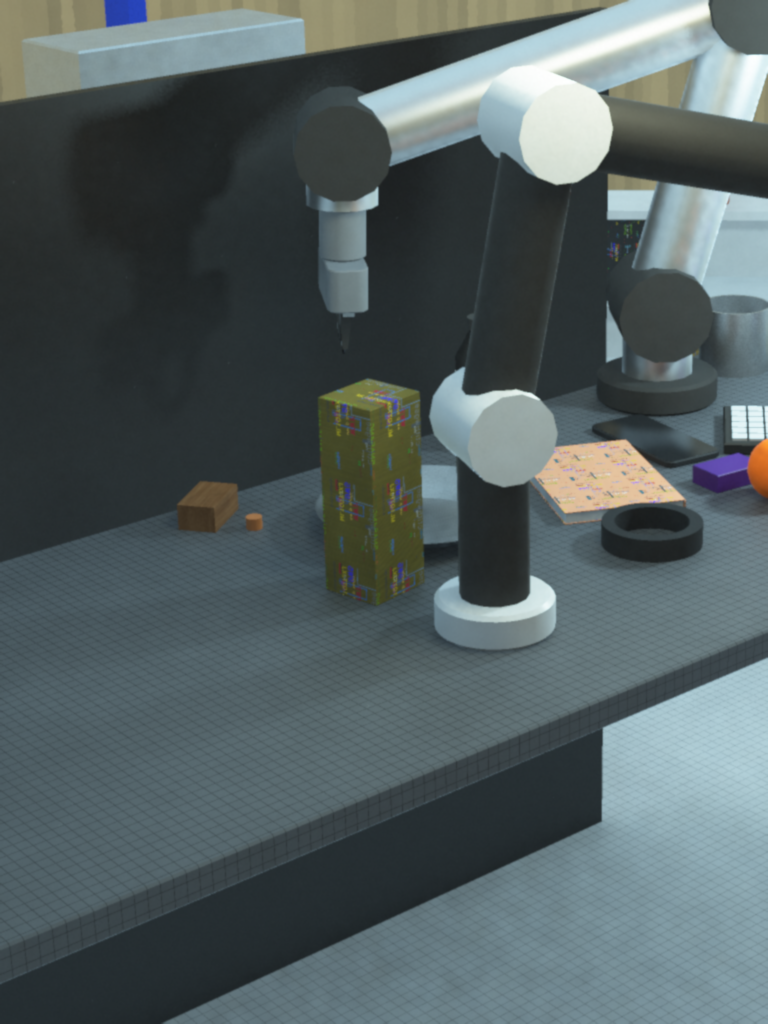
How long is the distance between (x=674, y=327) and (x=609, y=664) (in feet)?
2.27

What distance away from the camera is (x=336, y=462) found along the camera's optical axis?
1.99 meters

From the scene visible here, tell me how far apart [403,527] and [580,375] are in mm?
1078

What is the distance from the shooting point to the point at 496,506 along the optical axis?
6.158ft

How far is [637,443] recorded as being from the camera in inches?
93.75

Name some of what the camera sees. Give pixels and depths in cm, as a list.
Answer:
- cap (254,522): 219.0 cm
- book (599,481): 226.0 cm

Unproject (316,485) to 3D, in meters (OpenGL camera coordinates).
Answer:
(-0.074, 0.029, -2.312)

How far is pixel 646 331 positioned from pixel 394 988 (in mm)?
1038

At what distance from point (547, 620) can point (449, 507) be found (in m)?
0.34

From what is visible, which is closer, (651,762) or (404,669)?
(404,669)

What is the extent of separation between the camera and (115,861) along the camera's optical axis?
5.215 feet

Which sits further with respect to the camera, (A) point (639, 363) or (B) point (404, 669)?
(A) point (639, 363)

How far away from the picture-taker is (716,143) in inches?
71.90

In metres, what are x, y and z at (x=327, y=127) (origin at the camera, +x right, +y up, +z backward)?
(-0.063, 0.429, -2.352)

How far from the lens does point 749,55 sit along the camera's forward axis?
92.29 inches

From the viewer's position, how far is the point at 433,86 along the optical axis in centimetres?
237.2

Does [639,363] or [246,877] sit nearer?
[246,877]

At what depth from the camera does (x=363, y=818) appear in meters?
1.68
